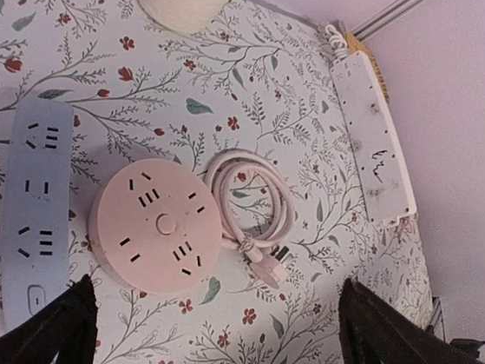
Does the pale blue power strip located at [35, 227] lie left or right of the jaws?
Should be left.

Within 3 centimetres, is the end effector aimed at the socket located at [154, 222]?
No

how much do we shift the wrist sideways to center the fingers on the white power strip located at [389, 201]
My estimate is 26.4 centimetres to the right.

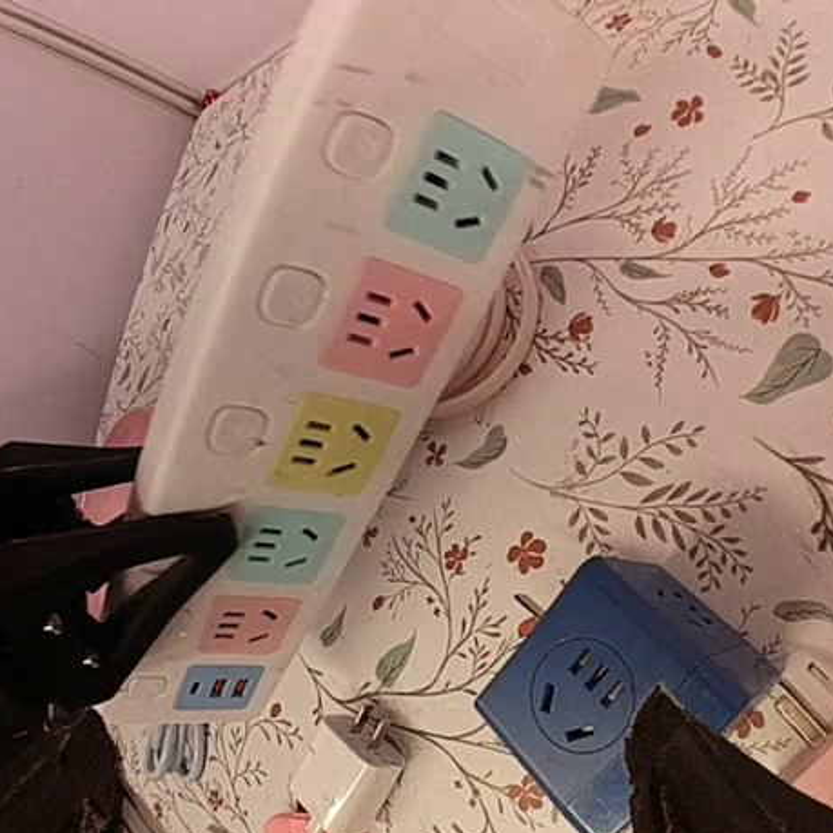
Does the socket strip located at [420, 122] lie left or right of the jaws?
Should be right.

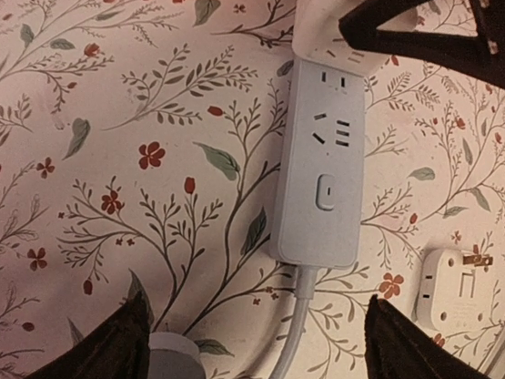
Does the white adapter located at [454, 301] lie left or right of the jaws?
Should be right.

